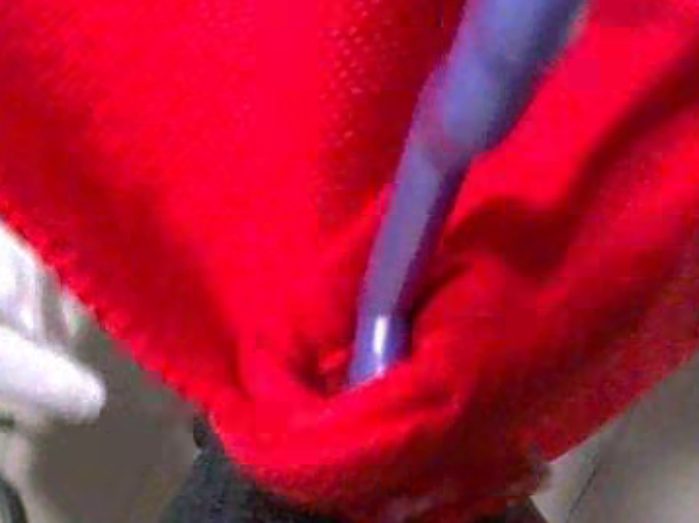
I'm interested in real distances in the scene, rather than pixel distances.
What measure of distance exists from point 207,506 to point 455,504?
21mm

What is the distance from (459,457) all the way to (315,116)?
29 millimetres

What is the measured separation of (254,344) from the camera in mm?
63

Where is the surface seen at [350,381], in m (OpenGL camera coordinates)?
(0.000, -0.009, -0.060)

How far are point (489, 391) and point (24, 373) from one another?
56.9 centimetres

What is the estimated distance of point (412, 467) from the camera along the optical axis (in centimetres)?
5.6

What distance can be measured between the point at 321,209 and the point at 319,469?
0.021 m

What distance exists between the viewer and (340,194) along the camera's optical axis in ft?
0.212

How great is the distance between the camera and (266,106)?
0.067 metres

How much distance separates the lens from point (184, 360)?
0.062 m

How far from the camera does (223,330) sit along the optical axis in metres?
0.064

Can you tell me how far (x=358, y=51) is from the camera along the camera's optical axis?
0.064 metres

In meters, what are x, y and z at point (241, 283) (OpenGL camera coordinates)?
(-0.009, -0.002, -0.065)

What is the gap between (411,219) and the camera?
53 mm

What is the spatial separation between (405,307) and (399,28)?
0.022 meters

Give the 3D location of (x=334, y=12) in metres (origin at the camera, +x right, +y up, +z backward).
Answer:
(-0.001, 0.020, -0.064)

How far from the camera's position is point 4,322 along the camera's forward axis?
53.2 cm
